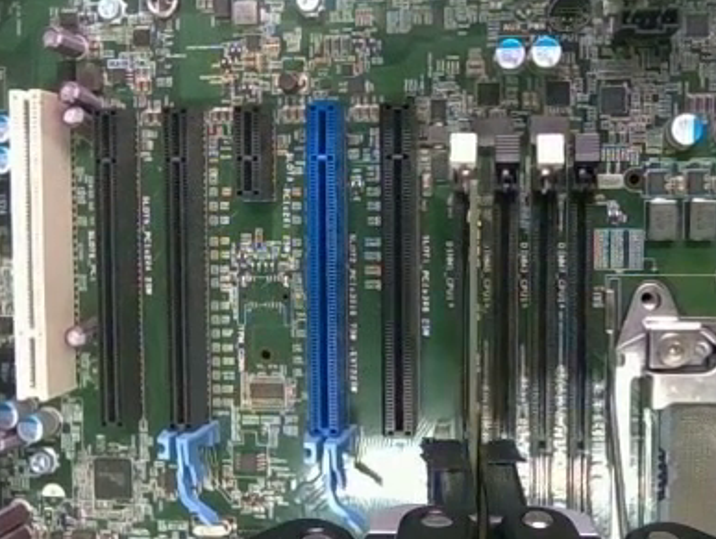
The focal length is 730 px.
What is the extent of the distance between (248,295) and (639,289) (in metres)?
0.110

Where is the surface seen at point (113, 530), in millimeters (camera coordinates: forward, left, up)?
(230, 72, -78)

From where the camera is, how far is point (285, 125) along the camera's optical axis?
209mm

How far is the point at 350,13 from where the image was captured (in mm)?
203

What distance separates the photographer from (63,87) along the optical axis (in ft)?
0.690

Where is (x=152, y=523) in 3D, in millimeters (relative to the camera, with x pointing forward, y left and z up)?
(227, 60, -75)

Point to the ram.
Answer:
(474, 384)

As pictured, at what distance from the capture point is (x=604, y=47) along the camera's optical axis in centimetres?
18.9

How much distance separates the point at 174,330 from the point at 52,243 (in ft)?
0.136

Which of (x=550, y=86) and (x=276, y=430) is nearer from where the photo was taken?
(x=550, y=86)

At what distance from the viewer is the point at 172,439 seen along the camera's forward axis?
0.210m

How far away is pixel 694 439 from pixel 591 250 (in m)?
0.058

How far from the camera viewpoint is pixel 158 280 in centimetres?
22.0

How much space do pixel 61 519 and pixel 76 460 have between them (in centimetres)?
1.9

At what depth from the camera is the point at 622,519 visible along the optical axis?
194 millimetres

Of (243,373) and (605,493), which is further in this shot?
(243,373)

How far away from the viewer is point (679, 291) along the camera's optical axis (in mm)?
190
